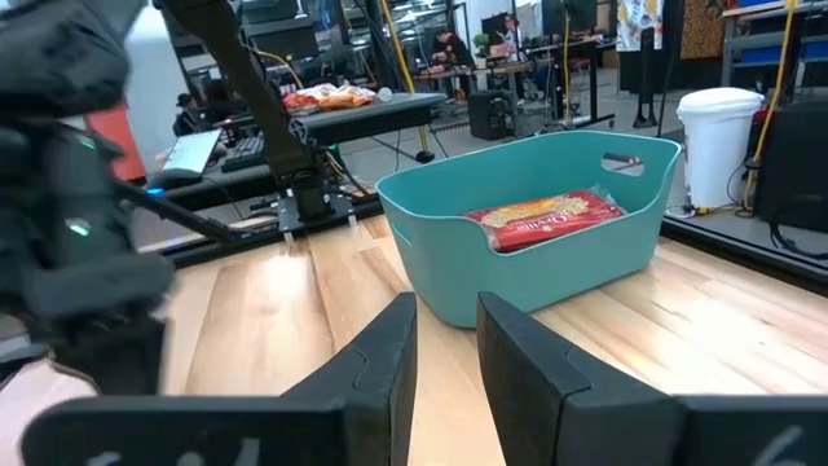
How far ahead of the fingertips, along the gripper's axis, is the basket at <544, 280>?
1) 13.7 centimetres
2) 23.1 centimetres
2
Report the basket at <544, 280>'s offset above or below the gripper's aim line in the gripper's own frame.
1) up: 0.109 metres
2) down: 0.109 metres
2
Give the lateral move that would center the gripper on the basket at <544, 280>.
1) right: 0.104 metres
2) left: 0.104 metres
1
